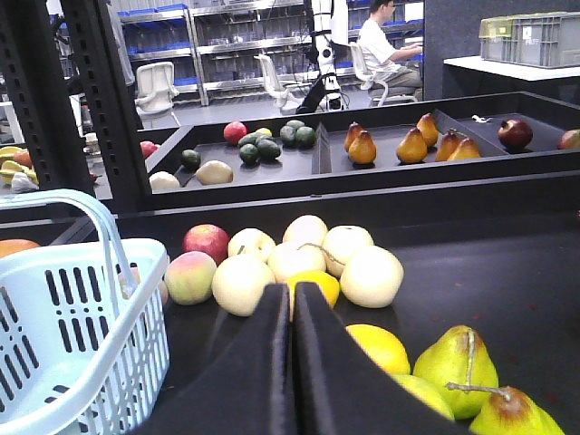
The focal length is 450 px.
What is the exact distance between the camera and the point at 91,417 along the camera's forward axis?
0.334 m

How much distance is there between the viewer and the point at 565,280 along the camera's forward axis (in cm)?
62.2

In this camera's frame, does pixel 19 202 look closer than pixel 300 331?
No

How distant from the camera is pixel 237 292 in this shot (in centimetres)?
59.2

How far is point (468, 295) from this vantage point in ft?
2.007

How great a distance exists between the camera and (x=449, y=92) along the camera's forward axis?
2.931m

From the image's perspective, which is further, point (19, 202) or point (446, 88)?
point (446, 88)

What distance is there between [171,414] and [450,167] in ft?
3.020

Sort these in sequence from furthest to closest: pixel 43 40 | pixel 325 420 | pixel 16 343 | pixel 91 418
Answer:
pixel 43 40
pixel 16 343
pixel 91 418
pixel 325 420

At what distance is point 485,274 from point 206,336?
0.406 m

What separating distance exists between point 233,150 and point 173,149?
21.2 centimetres

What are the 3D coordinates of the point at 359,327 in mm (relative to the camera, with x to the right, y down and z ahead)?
(77, 132, 482)

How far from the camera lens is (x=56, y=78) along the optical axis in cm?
84.3

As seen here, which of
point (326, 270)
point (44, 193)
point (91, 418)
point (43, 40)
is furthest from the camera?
point (43, 40)

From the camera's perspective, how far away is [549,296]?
591mm

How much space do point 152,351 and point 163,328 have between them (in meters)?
0.037

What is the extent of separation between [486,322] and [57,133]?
793 millimetres

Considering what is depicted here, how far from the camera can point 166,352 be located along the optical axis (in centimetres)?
51.9

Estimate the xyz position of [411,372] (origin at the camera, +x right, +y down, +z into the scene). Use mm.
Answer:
(133, 181, 486)

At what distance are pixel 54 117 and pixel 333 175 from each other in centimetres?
54.6

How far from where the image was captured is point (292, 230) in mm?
720

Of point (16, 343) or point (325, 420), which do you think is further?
point (16, 343)

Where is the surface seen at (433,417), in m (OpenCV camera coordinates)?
(0.020, 0.030, 0.063)
